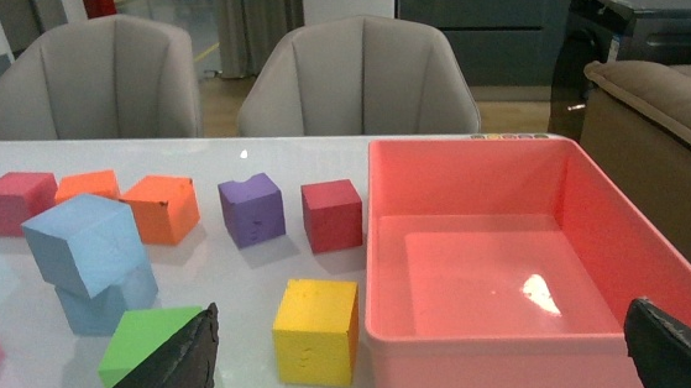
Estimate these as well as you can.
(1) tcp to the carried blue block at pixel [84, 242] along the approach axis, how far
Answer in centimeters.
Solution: 24.9 centimeters forward.
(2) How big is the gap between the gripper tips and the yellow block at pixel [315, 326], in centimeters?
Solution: 28.7 centimeters from the fingertips.
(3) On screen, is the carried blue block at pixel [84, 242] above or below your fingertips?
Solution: In the photo, the carried blue block at pixel [84, 242] is above the fingertips.
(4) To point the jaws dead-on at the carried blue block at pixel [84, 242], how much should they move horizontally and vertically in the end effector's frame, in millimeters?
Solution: You'd move 232 millimeters to the left and 153 millimeters down.
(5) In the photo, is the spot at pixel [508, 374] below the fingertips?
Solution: Yes.
